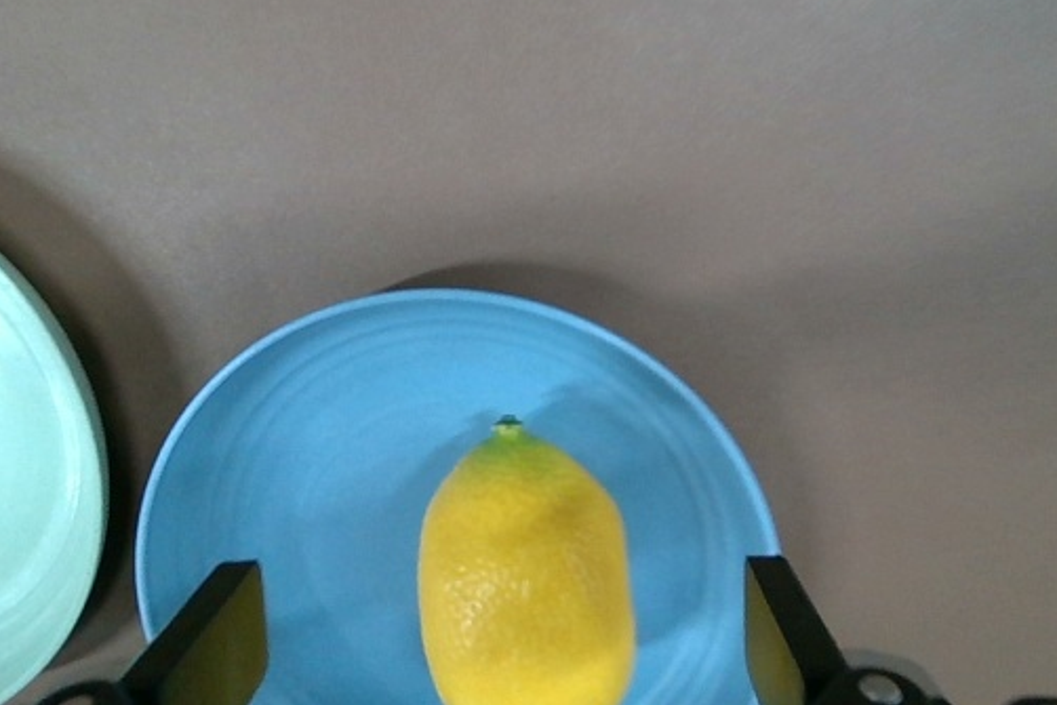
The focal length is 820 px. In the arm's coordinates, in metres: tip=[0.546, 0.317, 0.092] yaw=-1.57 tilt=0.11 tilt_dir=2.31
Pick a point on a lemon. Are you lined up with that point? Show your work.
Lemon: pixel (525, 607)
Going straight down, the gripper lands at: (535, 454)
Error right in the picture ≈ 0.000 m
Error up in the picture ≈ -0.029 m
Picture right, in the arm's axes = (cos(yaw), sin(yaw)) = (cos(-1.57), sin(-1.57)) = (0.001, -1.000)
Picture up, in the arm's axes = (-sin(yaw), cos(yaw)) = (1.000, 0.001)
Move = error right × picture right + error up × picture up = 0.000 × (0.001, -1.000) + (-0.029) × (1.000, 0.001) = (-0.029, 0.000) m
Target = tip + move = (0.546, 0.317) + (-0.029, 0.000) = (0.517, 0.317) m
Length of the move = √((-0.029)² + 0.000²) = 0.029 m
Lined up (within 0.02 m)? 0.029 ≥ 0.02, so no
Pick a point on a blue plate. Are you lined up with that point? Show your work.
Blue plate: pixel (304, 459)
Going straight down, the gripper lands at: (535, 454)
Error right in the picture ≈ -0.073 m
Error up in the picture ≈ -0.013 m
Picture right, in the arm's axes = (cos(yaw), sin(yaw)) = (cos(-1.57), sin(-1.57)) = (0.001, -1.000)
Picture up, in the arm's axes = (-sin(yaw), cos(yaw)) = (1.000, 0.001)
Move = error right × picture right + error up × picture up = -0.073 × (0.001, -1.000) + (-0.013) × (1.000, 0.001) = (-0.013, 0.073) m
Target = tip + move = (0.546, 0.317) + (-0.013, 0.073) = (0.533, 0.390) m
Length of the move = √((-0.013)² + 0.073²) = 0.074 m
Lined up (within 0.02 m)? 0.074 ≥ 0.02, so no
